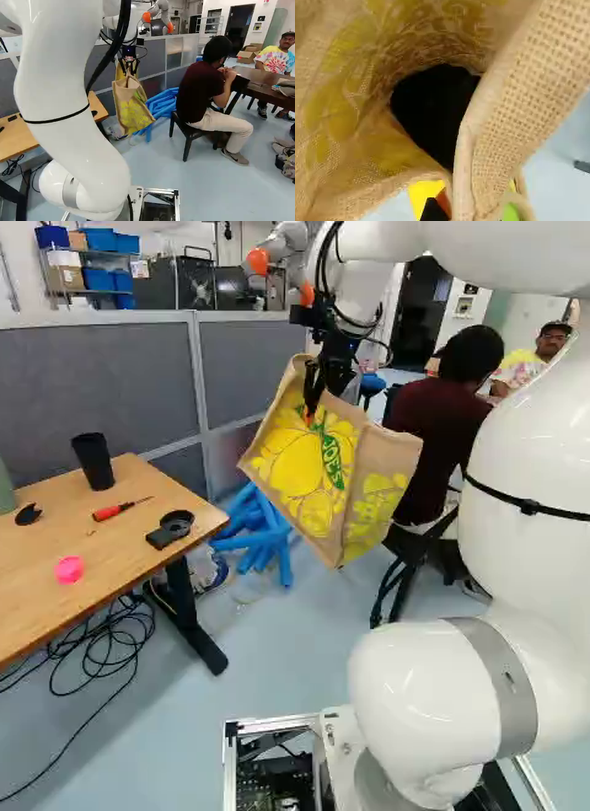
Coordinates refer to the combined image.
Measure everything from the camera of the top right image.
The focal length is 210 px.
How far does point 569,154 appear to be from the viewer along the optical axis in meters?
1.054

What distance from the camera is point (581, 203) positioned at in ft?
3.268

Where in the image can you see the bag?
(531,87)

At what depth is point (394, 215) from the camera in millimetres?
1190

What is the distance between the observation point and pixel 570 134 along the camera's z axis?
106.9cm

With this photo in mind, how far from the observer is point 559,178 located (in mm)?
1044

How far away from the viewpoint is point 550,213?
1023 mm

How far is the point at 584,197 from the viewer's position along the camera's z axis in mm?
997

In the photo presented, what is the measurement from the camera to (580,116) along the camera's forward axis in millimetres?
1072
